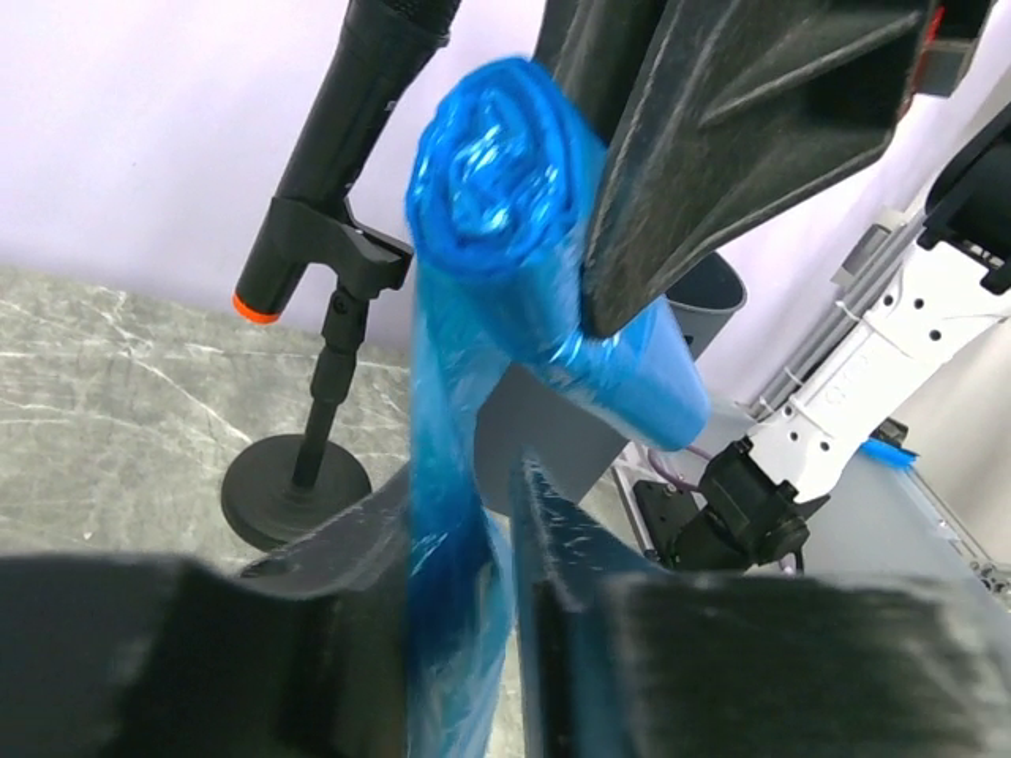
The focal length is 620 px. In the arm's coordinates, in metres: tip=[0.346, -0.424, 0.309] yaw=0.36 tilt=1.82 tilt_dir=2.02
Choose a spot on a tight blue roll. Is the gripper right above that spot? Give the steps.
Tight blue roll: at (511, 161)
Spot straight below the gripper: (478, 456)
Offset right in the picture: about -0.020 m (measured in the arm's xy plane; from this camera angle, the point appears right of the landing spot)
Offset up in the picture: about -0.036 m (measured in the arm's xy plane; from this camera angle, the point appears above the landing spot)
Picture right, in the arm's axes = (cos(yaw), sin(yaw)) = (cos(0.36), sin(0.36)) = (0.936, 0.352)
Picture up, in the arm's axes = (-sin(yaw), cos(yaw)) = (-0.352, 0.936)
Move = offset right * picture right + offset up * picture up = -0.020 * (0.936, 0.352) + (-0.036) * (-0.352, 0.936) = (-0.006, -0.041) m
Goal = tip + move = (0.346, -0.424) + (-0.006, -0.041) = (0.340, -0.465) m
Distance to move = sqrt((-0.006)^2 + (-0.041)^2) = 0.041 m
Lined up (within 0.02 m)? 0.041 >= 0.02, so no
